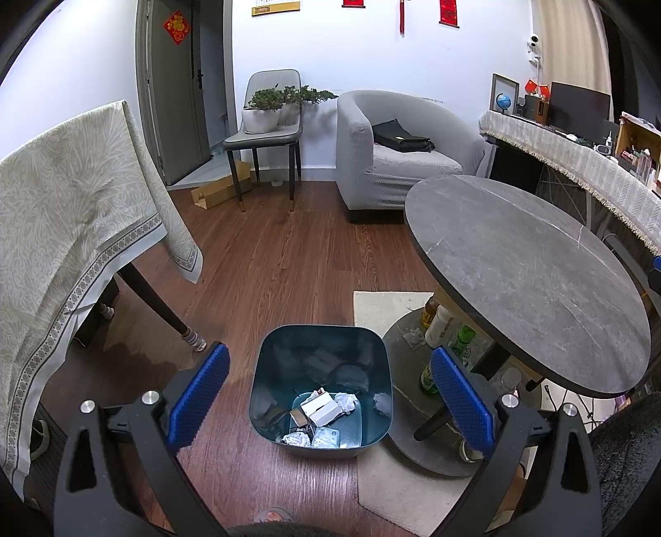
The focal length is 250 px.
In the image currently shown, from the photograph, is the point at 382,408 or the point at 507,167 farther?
the point at 507,167

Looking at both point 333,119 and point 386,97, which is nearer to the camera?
point 386,97

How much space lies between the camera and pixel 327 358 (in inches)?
20.94

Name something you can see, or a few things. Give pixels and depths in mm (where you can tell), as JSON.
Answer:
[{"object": "dark teal trash bin", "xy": [265, 397], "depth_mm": 417}, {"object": "cloth-covered table", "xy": [62, 215]}, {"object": "round table", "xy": [529, 281], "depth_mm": 204}, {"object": "small white box", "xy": [323, 412], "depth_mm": 530}]

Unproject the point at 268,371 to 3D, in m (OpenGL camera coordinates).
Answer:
(-0.115, -0.186, -0.450)

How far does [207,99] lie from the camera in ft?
6.831

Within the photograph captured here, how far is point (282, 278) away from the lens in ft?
3.183

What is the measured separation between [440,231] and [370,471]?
549 millimetres

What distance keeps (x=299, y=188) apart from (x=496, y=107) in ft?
5.081

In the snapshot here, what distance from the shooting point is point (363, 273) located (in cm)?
98.8

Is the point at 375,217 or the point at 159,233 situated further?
the point at 375,217

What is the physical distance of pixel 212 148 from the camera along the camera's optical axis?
2.529 meters

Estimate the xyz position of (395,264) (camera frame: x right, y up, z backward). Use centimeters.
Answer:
(28.0, 3.7, -103.3)

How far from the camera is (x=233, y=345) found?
2.413 feet

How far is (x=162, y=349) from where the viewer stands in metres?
0.699

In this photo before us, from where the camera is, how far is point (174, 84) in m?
1.486

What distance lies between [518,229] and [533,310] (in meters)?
0.170

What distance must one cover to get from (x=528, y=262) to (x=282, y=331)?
0.409 m
